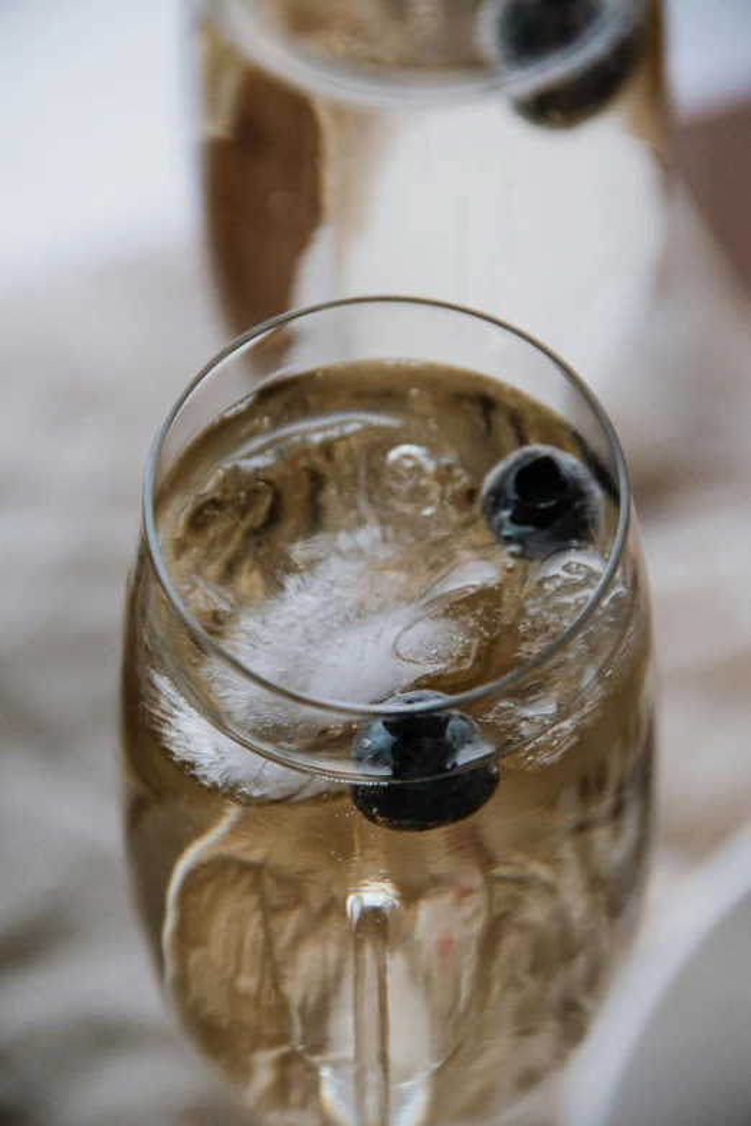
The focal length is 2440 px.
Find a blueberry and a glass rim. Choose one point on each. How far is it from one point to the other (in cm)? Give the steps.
Blueberry: at (419, 768), depth ≈ 26.4 cm
Glass rim: at (350, 705), depth ≈ 25.7 cm
Difference in the image plane ≈ 1.0 cm
Depth difference = 26.4 − 25.7 = 0.7 cm
Total distance = √(difference in the image plane² + depth difference²) = √(1.0² + 0.7²) = 1.2 cm
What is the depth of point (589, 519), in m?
0.294
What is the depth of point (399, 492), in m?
0.309
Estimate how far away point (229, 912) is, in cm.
28.5
